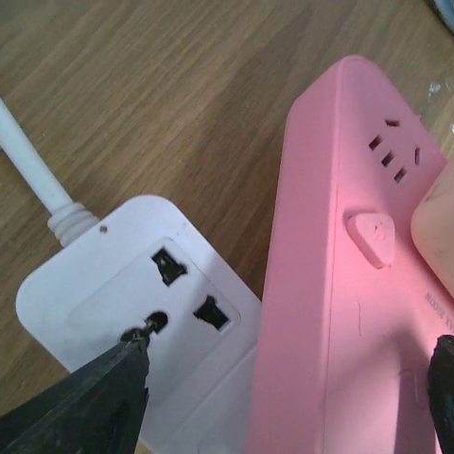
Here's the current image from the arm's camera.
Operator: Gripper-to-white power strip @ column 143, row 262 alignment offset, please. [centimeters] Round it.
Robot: Left 4 centimetres and up 2 centimetres.
